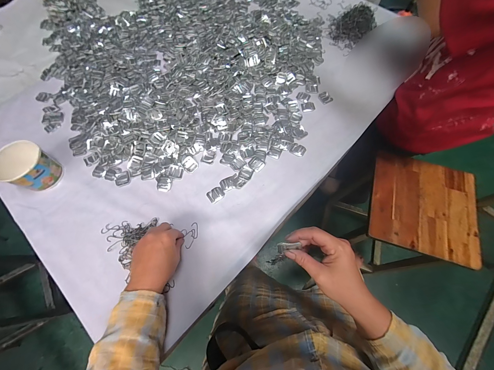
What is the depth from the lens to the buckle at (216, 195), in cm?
47.9
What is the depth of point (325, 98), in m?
0.57
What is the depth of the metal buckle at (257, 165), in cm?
50.3
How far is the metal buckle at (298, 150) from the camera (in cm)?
52.0
